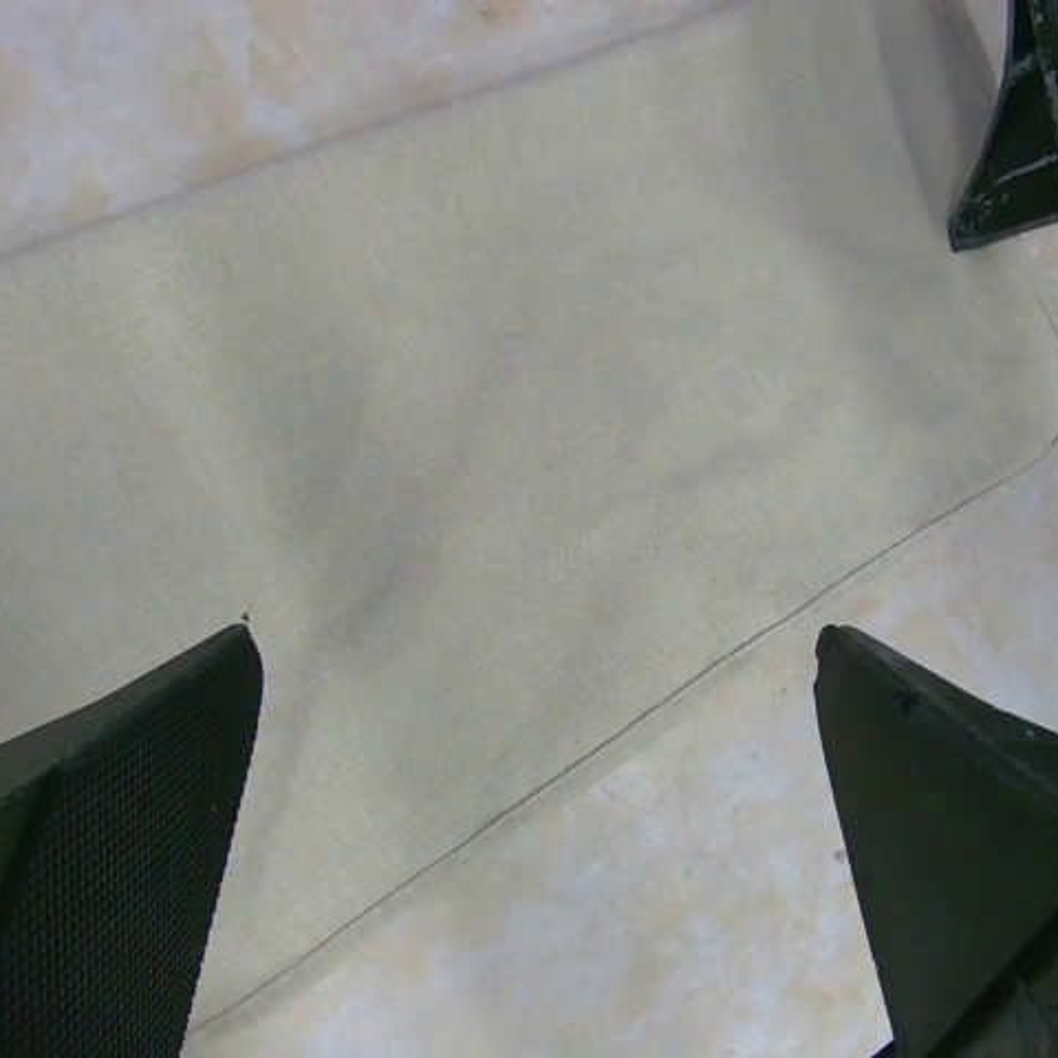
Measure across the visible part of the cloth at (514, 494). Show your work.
Physical span ≈ 23.5 cm
Edge pixels: (303, 155), (650, 712)
Span in the image = √((650 − 303)² + (712 − 155)²) = 656 px
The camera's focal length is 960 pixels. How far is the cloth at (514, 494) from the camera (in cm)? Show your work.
Distance = focal length × physical span / span in the image = 960 × 23.5 / 656 = 34.4 cm
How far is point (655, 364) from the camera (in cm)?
37.3
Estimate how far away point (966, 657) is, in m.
0.419
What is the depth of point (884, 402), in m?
0.414
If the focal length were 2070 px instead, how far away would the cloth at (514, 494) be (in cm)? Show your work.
Distance = focal length × physical span / span in the image = 2070 × 23.5 / 656 = 74.2 cm
